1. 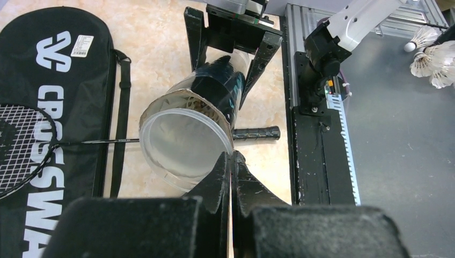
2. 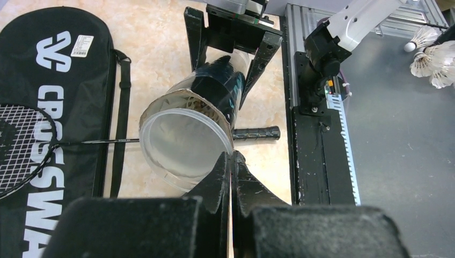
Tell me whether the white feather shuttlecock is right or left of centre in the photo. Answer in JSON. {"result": "right"}
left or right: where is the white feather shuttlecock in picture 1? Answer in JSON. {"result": "right"}
